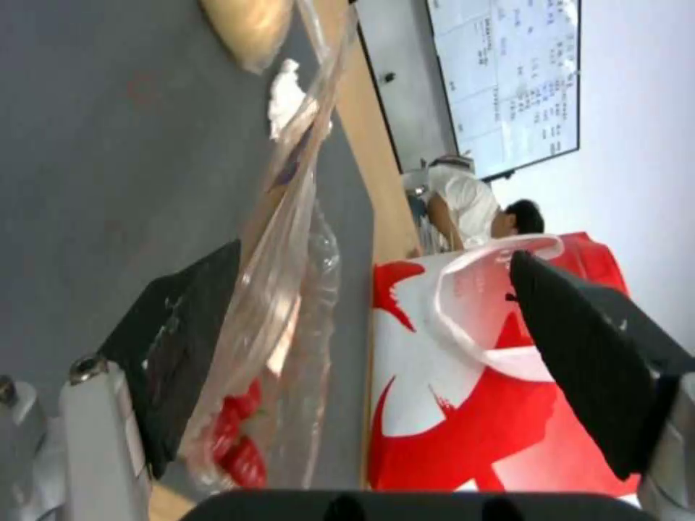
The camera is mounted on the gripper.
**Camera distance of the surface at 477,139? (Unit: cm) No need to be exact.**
322

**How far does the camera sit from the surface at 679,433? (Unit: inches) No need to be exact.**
3

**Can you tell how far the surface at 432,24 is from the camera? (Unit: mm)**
2743

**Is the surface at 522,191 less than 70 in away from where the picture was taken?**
No.

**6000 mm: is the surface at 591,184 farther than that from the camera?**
No.

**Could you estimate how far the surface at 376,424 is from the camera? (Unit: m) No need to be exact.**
0.40

